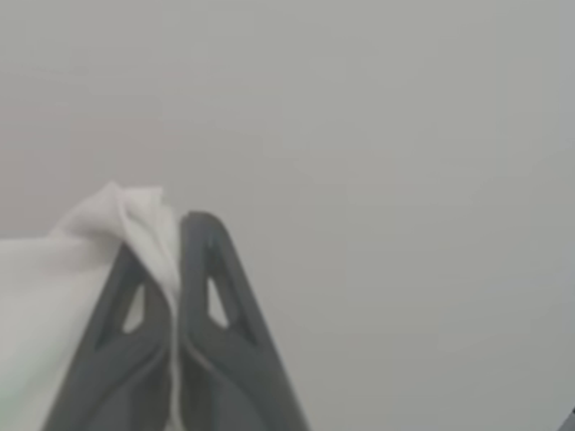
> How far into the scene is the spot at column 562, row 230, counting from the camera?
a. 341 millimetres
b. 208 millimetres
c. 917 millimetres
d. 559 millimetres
d
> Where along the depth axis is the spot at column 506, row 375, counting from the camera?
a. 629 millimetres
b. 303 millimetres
a
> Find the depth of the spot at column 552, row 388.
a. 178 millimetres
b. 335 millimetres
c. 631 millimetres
c
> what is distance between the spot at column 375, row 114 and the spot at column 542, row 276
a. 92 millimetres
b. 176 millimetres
b
